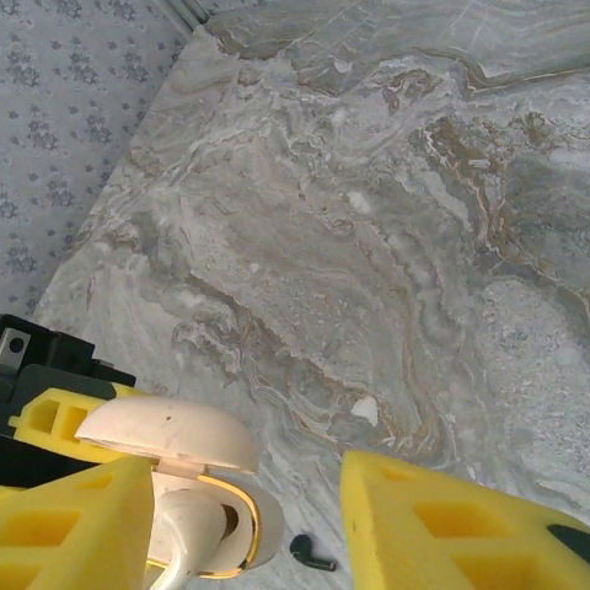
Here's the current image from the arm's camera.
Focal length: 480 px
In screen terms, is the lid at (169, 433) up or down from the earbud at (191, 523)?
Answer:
Up
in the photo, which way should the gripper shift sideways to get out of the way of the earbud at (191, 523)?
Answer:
Right
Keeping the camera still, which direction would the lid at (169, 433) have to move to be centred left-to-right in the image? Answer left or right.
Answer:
Right
